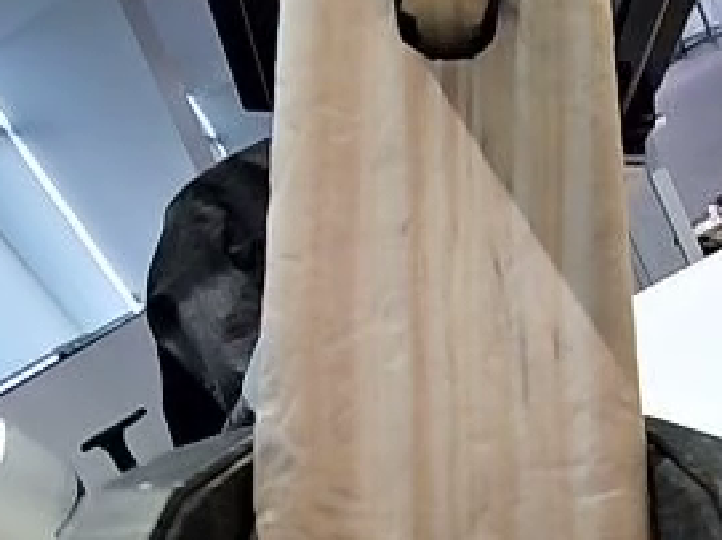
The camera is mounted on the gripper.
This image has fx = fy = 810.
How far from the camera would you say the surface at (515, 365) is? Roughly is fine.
9 cm.
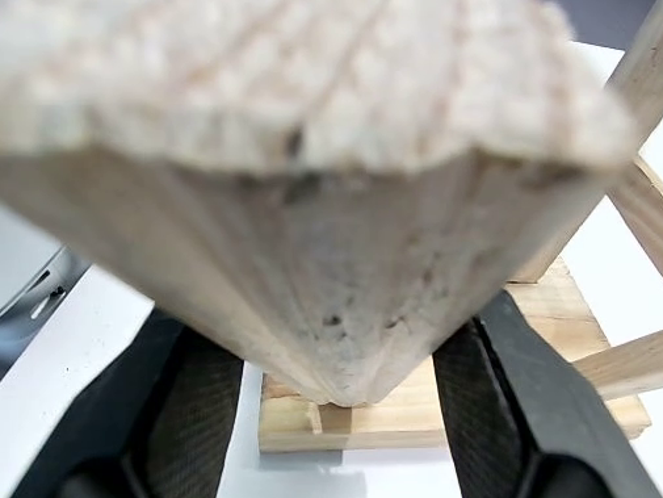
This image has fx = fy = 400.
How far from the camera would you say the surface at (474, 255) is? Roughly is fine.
5 cm.
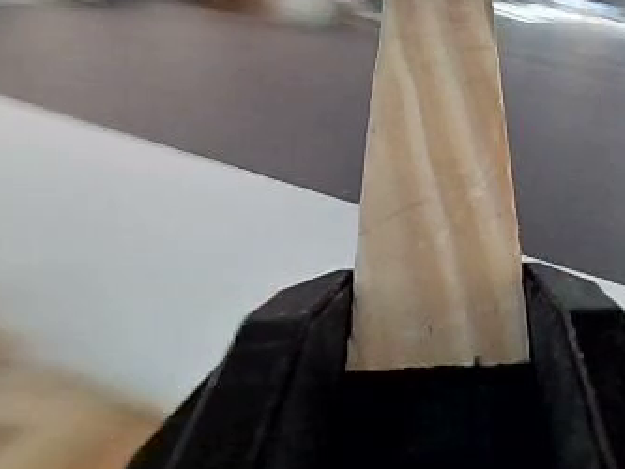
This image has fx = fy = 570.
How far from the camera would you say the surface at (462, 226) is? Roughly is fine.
9 cm.
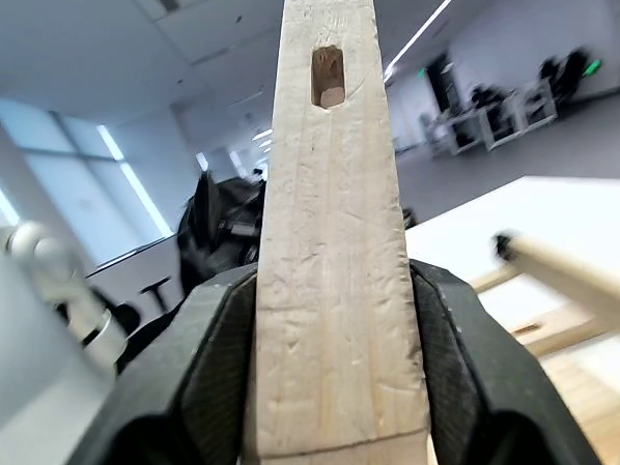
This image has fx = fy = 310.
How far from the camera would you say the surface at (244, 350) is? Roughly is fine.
7 cm.
